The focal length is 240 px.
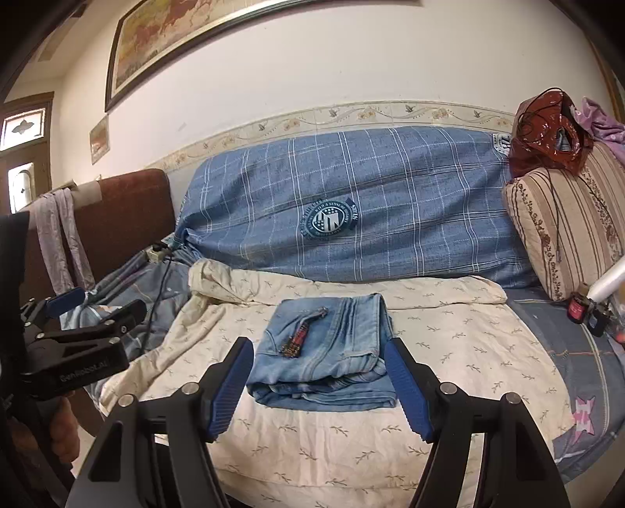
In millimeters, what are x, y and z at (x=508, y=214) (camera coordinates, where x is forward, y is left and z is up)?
(493, -532, 167)

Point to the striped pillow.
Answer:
(566, 231)

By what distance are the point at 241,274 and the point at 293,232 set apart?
19.2 centimetres

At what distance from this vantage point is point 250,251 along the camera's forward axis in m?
0.634

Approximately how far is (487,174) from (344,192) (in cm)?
41.8

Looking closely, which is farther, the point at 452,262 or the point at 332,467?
the point at 452,262

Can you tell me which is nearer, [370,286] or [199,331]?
[199,331]

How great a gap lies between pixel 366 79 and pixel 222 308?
95.5 centimetres

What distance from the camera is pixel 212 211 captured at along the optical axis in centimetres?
68.8

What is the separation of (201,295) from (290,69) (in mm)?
927

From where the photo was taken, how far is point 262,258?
25.54 inches

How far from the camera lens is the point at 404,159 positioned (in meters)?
0.558

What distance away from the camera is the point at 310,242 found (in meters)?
0.623

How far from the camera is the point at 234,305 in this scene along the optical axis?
0.605 metres

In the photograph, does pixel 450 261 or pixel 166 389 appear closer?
pixel 166 389

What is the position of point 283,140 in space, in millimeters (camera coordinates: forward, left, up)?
(682, 107, 433)

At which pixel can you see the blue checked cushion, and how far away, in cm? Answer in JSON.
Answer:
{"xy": [371, 207], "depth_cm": 59.6}

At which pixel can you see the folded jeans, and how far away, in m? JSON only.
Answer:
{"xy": [324, 348], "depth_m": 0.342}

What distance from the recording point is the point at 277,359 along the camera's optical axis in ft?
1.069

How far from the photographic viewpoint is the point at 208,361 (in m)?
0.403

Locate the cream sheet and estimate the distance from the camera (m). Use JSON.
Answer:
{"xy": [449, 344], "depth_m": 0.350}
